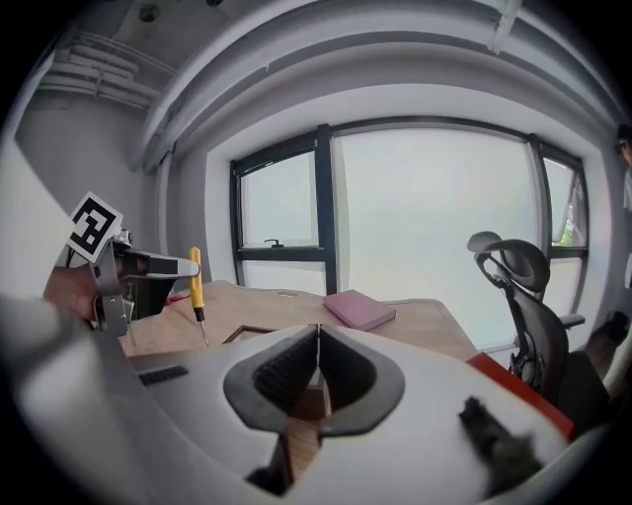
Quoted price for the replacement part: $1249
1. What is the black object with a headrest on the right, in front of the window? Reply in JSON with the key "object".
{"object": "office chair"}
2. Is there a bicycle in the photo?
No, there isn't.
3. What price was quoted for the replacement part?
$1249
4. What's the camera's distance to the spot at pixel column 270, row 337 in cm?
approximately 8.1 cm
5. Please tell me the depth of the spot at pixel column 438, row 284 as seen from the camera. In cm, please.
approximately 82.1 cm
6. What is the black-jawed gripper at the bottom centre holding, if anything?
It doesn't appear to be holding anything.
